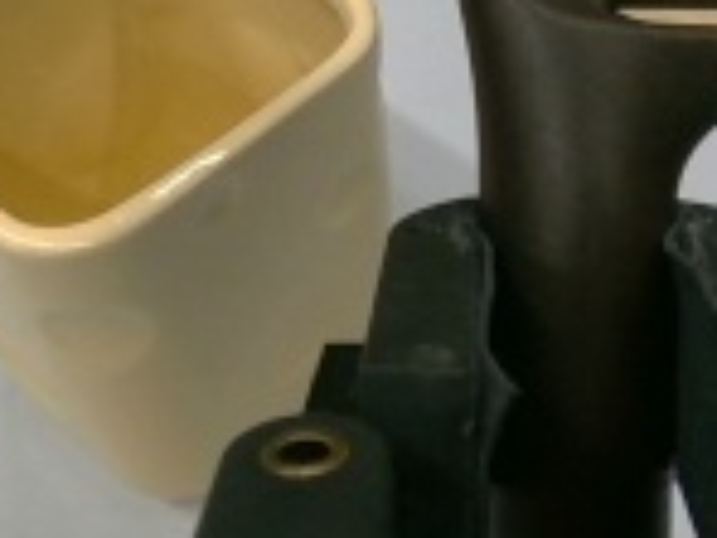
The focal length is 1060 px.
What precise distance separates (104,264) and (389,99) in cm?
17.3

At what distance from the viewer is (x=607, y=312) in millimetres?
89

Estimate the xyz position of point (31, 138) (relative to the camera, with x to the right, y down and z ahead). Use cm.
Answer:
(-7.4, -3.0, 25.2)

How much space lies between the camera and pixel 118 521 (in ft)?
0.842

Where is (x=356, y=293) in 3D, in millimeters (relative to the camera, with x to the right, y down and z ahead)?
(0, 5, 239)

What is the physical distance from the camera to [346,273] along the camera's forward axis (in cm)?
22.8

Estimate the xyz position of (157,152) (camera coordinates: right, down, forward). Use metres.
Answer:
(-0.051, -0.031, 0.283)

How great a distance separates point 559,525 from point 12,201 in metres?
0.195

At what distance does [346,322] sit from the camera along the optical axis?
24.4 centimetres

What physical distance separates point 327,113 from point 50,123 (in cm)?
9.3

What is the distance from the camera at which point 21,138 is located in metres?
0.249

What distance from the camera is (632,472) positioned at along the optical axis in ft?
0.296

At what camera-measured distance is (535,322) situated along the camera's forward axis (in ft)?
0.299

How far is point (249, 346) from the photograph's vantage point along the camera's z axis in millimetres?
215

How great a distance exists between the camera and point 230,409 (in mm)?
227
